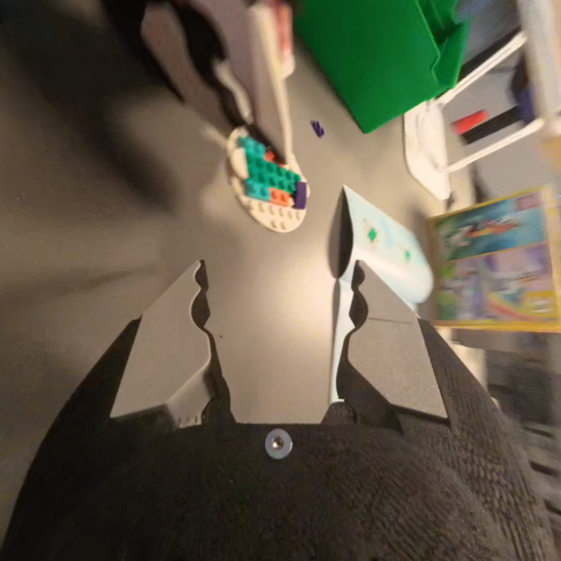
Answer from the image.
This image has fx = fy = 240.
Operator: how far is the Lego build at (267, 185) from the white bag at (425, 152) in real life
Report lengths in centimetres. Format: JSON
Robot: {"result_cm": 45.7}
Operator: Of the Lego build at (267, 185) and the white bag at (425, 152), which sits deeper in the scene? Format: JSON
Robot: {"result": "white bag"}
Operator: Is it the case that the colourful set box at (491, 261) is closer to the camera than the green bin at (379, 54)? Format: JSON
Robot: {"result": false}
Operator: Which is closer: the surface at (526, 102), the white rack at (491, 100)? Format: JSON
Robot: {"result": "surface at (526, 102)"}
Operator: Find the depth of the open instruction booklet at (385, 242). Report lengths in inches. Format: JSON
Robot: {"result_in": 11.4}
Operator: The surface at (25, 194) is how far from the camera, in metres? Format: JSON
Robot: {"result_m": 0.120}
